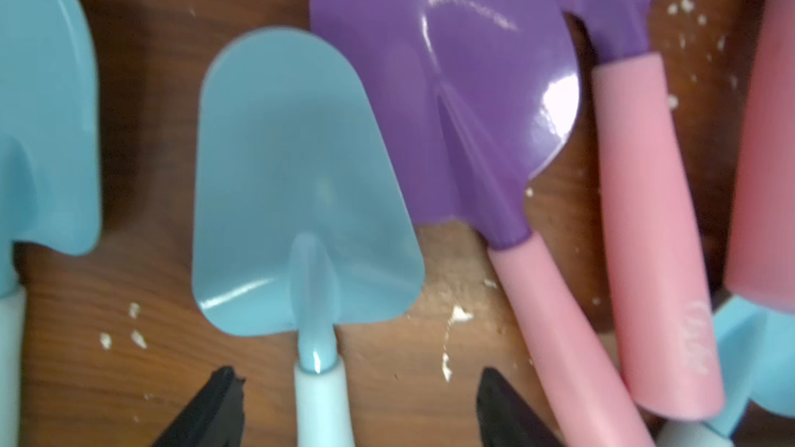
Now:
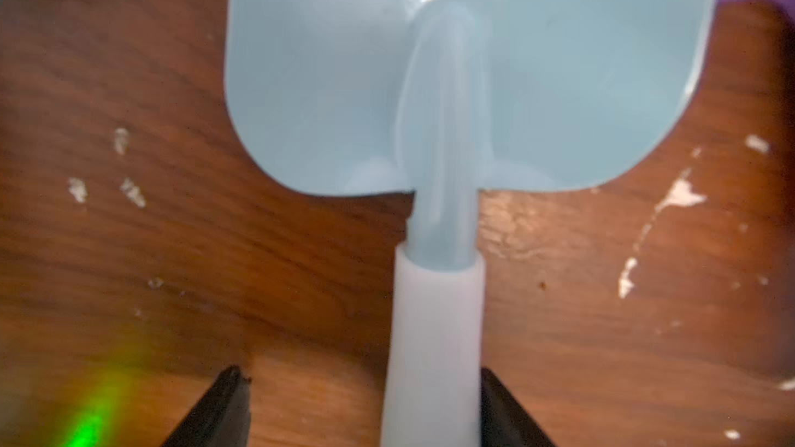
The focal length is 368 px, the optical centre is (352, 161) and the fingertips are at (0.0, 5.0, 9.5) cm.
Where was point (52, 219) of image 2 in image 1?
[87, 360]
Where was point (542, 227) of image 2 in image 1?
[385, 341]
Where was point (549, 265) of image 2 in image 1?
[396, 363]
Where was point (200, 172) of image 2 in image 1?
[180, 325]
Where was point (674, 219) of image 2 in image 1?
[461, 329]
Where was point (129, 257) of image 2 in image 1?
[133, 380]
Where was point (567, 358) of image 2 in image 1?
[425, 427]
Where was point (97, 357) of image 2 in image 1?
out of view
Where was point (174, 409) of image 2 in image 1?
out of view
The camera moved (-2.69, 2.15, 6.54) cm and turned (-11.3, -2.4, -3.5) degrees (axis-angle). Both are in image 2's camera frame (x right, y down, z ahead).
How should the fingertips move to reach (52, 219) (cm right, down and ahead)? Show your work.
Same point in image 1: (87, 360)
Lens distortion: small
Corrected for the turn = (87, 360) rotated by (11.3, 2.4, 3.5) degrees = (120, 256)
Shift in x = 120 - 52 = 68 px
Pixels from centre = 120 - 352 = -232 px
Depth = (focal length * move right - pixels from centre * move ahead) / shift = (368 * (-2.69) - (-232) * 6.54) / 68 = (-989.92 - (-1517.28)) / 68 = 527.36 / 68 = 7.8 cm
Right of the camera = (x - centre x) * depth / focal length = (52 - 352) * 7.8 / 368 = -6.4 cm
Down from the camera = (y - centre y) * depth / focal length = (219 - 161) * 7.8 / 368 = 1.2 cm
Offset = (right, down, depth) - fingertips = (-6.4, 1.2, 7.8) - (0.0, 5.0, 9.5) = (-6.4, -3.8, -1.7) cm
Between the fingers? no
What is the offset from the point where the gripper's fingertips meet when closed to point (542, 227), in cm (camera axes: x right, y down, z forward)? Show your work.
Same point in image 1: (385, 341)
Lens distortion: small
Corrected for the turn = (385, 341) rotated by (11.3, 2.4, 3.5) degrees = (390, 260)
Shift in x = 390 - 542 = -152 px
Pixels from centre = 390 - 352 = 38 px
Depth = (focal length * move right - pixels from centre * move ahead) / shift = (368 * (-2.69) - 38 * 6.54) / (-152) = (-989.92 - 248.52) / (-152) = -1238.44 / (-152) = 8.1 cm
Right of the camera = (x - centre x) * depth / focal length = (542 - 352) * 8.1 / 368 = 4.2 cm
Down from the camera = (y - centre y) * depth / focal length = (227 - 161) * 8.1 / 368 = 1.5 cm
Offset = (right, down, depth) - fingertips = (4.2, 1.5, 8.1) - (0.0, 5.0, 9.5) = (4.2, -3.5, -1.4) cm
Between the fingers? no
